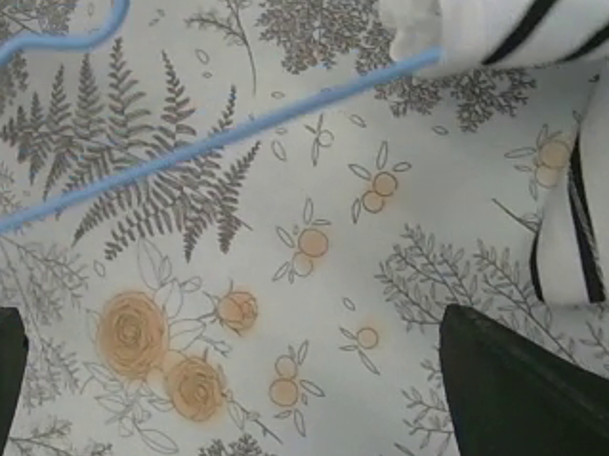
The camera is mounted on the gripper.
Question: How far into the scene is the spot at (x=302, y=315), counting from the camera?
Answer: ~29.9 centimetres

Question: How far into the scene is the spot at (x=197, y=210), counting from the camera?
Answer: ~32.5 centimetres

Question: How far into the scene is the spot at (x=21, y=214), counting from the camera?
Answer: ~34.4 centimetres

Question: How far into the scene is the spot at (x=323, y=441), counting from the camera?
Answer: ~29.1 centimetres

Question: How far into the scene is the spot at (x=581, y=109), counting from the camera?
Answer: ~26.1 centimetres

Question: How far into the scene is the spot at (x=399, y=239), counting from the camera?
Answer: ~28.5 centimetres

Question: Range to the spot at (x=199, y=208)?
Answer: ~32.4 centimetres

